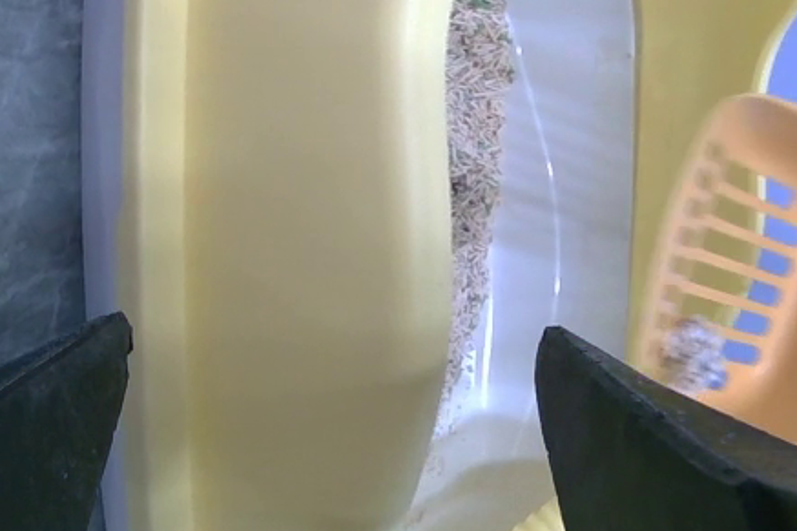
Operator: From the wrist camera, does the orange scoop show up left or right of the gripper?
Robot: Right
Operator: Question for the scene: gripper goes 4 cm ahead in its facing direction — is the orange scoop still beyond it?
Robot: Yep
Operator: What distance is the litter box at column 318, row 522 from the robot's fingertips? Answer in cm.
Robot: Roughly 4.2 cm
